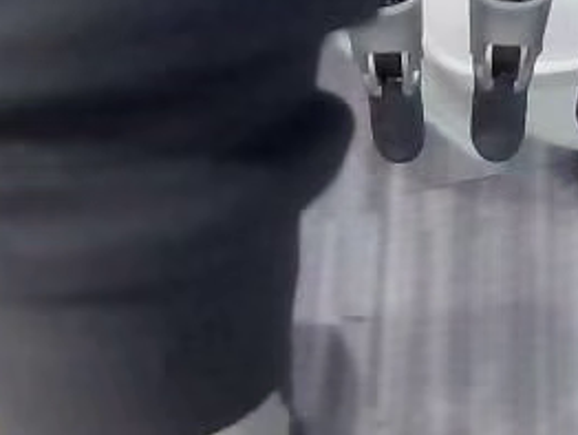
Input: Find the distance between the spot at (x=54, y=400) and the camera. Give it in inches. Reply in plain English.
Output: The spot at (x=54, y=400) sits 2.1 in from the camera.
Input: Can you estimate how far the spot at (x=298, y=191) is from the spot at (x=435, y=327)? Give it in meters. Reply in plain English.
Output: The distance from the spot at (x=435, y=327) to the spot at (x=298, y=191) is 0.736 m.
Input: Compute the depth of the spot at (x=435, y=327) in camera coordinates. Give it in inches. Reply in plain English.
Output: From the lens, the spot at (x=435, y=327) is about 30.1 in away.
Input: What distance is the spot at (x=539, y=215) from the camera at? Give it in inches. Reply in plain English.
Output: From where the picture was taken, the spot at (x=539, y=215) is about 28.3 in away.
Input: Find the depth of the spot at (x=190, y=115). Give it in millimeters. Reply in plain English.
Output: Along the camera's viewing axis, the spot at (x=190, y=115) is 52 mm out.
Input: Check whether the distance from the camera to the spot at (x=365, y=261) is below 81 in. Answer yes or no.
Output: yes
